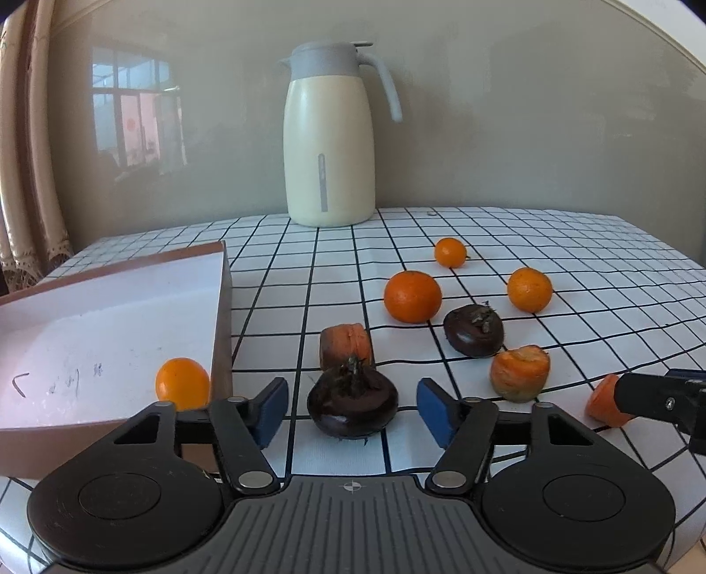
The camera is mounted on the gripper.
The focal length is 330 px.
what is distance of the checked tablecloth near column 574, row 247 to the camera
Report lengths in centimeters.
37.8 centimeters
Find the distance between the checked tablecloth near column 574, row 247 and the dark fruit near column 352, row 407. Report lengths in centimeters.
40.4 centimeters
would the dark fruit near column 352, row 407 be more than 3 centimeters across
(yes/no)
yes
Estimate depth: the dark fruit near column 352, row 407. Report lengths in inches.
5.9 inches
